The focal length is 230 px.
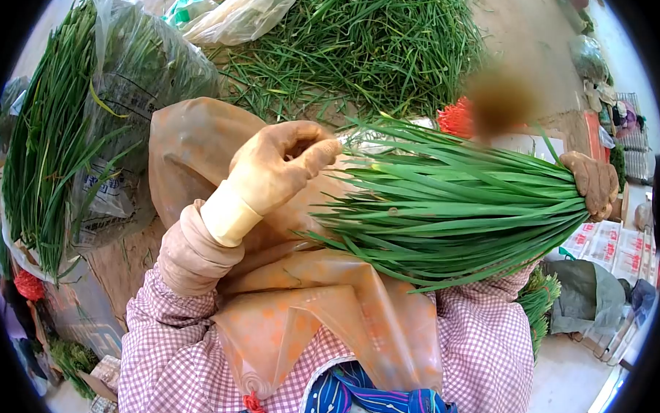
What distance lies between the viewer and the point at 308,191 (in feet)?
1.182

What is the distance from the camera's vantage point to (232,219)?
169 millimetres

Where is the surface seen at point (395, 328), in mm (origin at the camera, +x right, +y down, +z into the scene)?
(56, 104, 167)

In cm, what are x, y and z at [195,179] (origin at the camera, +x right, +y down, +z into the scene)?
(-15.0, -3.0, 21.7)

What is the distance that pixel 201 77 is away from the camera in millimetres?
405

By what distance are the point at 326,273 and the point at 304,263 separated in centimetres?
2.5

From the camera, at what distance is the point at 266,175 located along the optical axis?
0.576ft

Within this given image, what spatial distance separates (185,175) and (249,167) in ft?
0.320

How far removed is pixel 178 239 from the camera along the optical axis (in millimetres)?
169

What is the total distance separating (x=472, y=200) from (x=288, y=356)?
19.5 centimetres

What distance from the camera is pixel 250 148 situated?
0.185 metres

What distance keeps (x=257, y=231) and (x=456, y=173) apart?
0.245m

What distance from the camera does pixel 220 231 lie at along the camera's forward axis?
0.549 feet

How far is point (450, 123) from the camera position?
20.75 inches

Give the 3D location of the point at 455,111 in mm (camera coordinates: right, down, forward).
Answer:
(364, -274, 535)

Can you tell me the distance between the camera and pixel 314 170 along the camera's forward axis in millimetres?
196
